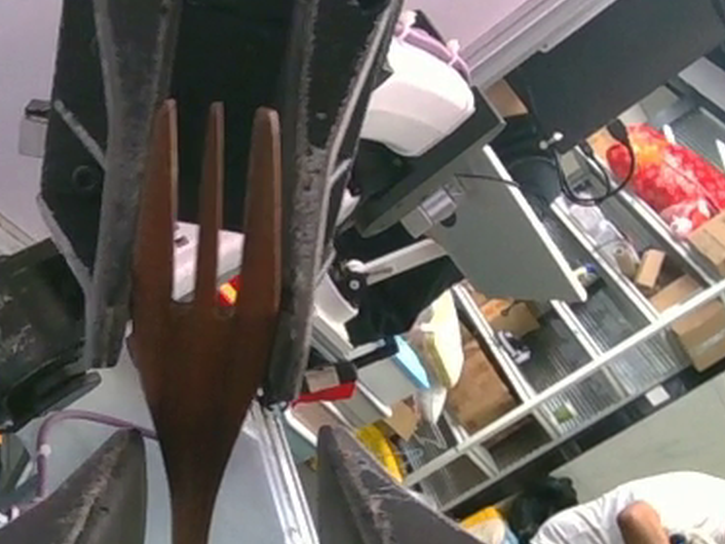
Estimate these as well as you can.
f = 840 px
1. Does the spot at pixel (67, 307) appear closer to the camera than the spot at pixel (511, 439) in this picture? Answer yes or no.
Yes.
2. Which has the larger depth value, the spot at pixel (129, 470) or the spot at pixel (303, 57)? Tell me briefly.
The spot at pixel (303, 57) is deeper.
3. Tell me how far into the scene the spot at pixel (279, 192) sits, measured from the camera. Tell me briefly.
Estimated at 14.9 cm.
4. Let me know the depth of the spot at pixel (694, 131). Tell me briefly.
Close to 489.1 cm.
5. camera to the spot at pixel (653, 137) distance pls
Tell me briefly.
It's roughly 490.9 cm from the lens.
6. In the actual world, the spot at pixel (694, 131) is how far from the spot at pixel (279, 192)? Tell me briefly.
It comes to 511.6 cm.
